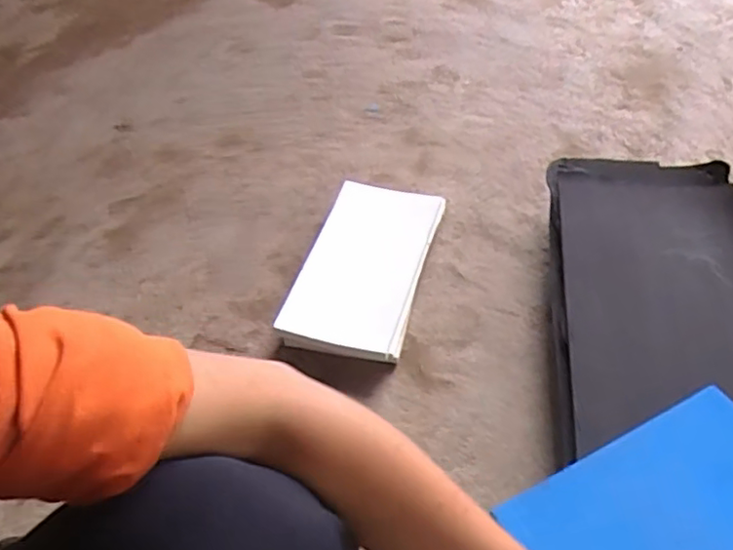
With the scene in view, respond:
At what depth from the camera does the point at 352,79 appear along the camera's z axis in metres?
1.219

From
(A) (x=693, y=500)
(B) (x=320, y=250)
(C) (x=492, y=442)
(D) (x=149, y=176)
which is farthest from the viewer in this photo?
(D) (x=149, y=176)

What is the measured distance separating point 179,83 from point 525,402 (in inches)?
38.22

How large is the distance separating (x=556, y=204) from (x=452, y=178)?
211 mm

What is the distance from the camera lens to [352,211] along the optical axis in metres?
0.939

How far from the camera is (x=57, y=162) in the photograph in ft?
3.667

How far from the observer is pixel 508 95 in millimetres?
1139

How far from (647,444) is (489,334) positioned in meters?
0.255

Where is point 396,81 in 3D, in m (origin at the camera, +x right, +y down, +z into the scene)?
(0.058, -0.376, 1.197)

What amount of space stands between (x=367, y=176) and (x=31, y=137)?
25.34 inches

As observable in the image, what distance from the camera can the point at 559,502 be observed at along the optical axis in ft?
1.822

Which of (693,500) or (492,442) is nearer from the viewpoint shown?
(693,500)

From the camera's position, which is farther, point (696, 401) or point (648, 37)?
point (648, 37)

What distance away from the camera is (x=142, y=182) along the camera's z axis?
1045 mm

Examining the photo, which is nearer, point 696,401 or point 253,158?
point 696,401

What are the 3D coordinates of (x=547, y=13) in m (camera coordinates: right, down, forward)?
(0.388, -0.562, 1.325)

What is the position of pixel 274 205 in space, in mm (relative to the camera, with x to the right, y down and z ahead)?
(-148, -112, 990)

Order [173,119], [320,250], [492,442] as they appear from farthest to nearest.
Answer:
[173,119] → [320,250] → [492,442]

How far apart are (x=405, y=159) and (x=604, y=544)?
0.685 metres

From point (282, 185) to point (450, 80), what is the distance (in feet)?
1.345

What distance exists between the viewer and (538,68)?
1.187 m

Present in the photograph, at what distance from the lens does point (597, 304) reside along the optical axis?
0.733 meters

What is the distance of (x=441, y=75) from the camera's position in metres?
1.203
